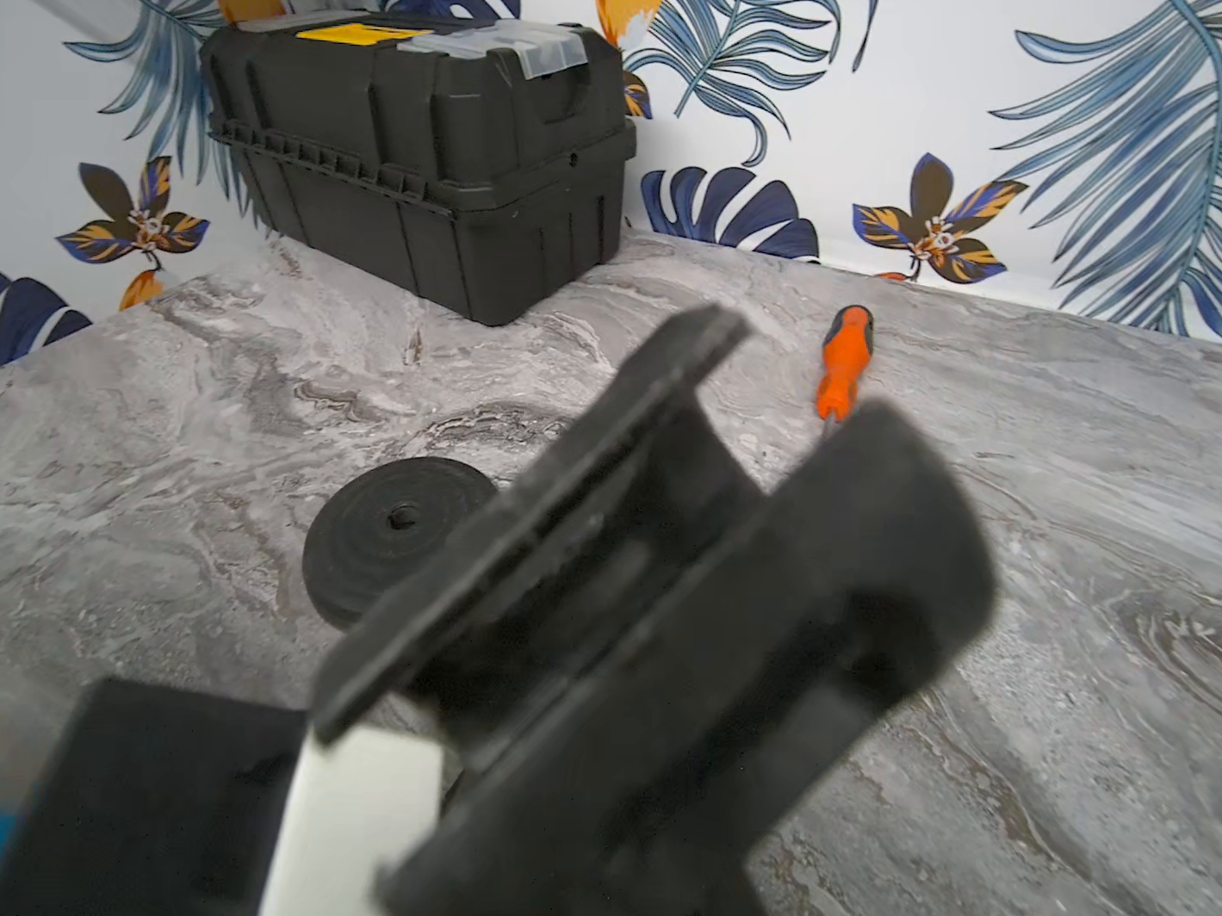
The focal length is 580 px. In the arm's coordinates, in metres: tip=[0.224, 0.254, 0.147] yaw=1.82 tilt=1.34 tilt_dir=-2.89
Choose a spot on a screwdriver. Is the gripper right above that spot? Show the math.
Screwdriver: pixel (849, 345)
Going straight down, the gripper lands: below the image
Error right in the image ≈ 0.179 m
Error up in the image ≈ 0.309 m
Image right, in the arm's axes = (cos(yaw), sin(yaw)) = (cos(1.82), sin(1.82)) = (-0.247, 0.969)
Image up, in the arm's axes = (-sin(yaw), cos(yaw)) = (-0.969, -0.247)
Move = error right × image right + error up × image up = 0.179 × (-0.247, 0.969) + 0.309 × (-0.969, -0.247) = (-0.344, 0.097) m
Target = tip + move = (0.224, 0.254) + (-0.344, 0.097) = (-0.120, 0.351) m
Distance to move = √((-0.344)² + 0.097²) = 0.357 m
Lined up (within 0.02 m)? 0.357 ≥ 0.02, so no
